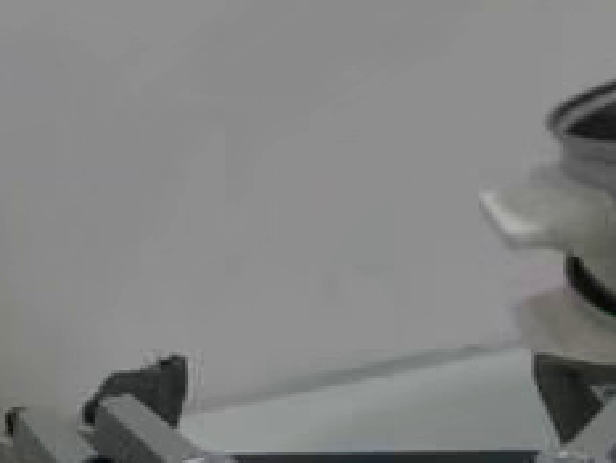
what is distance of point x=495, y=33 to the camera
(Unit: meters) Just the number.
0.667
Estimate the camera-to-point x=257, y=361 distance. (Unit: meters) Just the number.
0.748
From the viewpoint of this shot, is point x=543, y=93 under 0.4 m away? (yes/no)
no
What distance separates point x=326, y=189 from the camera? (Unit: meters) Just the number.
0.707
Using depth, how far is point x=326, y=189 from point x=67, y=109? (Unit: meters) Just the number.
0.219
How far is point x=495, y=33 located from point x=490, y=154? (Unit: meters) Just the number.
0.096
